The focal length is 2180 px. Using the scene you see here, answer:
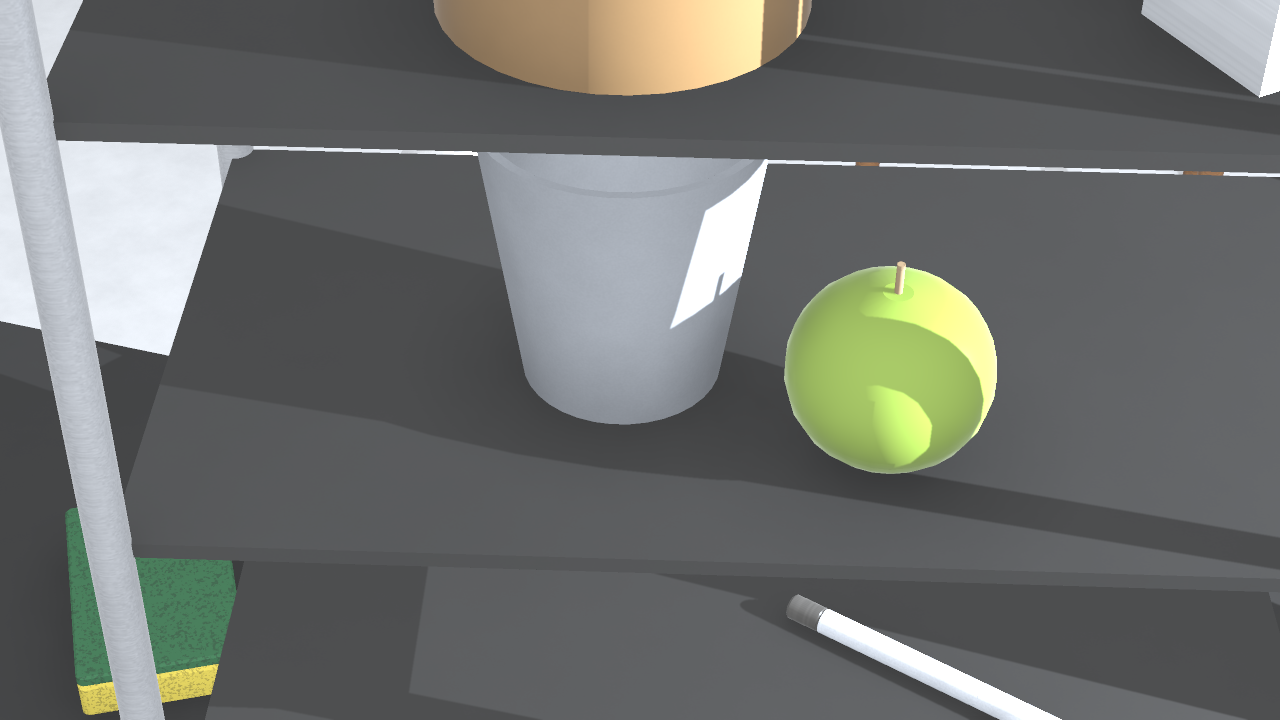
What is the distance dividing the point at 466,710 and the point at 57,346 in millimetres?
255

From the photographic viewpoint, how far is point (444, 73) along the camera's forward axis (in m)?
0.568

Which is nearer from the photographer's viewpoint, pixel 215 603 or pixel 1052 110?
pixel 1052 110

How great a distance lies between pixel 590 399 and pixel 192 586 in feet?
1.291

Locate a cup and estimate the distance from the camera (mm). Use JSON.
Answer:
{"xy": [621, 274], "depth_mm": 635}

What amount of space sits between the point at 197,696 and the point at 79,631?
2.39 inches

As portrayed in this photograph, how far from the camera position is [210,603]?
99.9 centimetres

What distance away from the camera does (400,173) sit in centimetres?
79.1

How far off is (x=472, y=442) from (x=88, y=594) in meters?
0.393

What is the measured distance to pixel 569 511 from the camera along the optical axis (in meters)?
0.652

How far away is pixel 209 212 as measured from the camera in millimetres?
2772

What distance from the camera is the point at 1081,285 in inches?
29.26

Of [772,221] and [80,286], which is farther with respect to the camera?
[772,221]

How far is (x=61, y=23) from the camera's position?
123.48 inches

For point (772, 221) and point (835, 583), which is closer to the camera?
point (772, 221)

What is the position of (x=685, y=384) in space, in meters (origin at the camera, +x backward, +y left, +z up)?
(-0.679, -0.014, -0.008)

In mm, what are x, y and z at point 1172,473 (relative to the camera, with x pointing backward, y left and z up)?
(-668, -163, -35)

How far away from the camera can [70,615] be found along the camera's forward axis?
1028 mm
